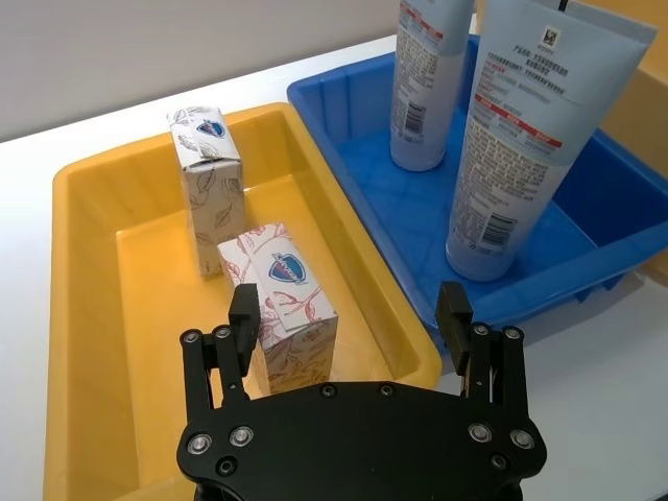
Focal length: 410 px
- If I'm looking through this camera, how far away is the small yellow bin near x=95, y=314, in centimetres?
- 24.5 centimetres
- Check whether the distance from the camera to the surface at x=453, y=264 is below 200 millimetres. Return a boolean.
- False
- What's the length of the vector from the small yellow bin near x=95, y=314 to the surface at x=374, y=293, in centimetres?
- 16.7 centimetres
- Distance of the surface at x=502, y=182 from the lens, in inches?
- 8.5 inches
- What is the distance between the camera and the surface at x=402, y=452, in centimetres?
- 9.7 centimetres
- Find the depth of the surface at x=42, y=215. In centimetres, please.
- 34.4 centimetres
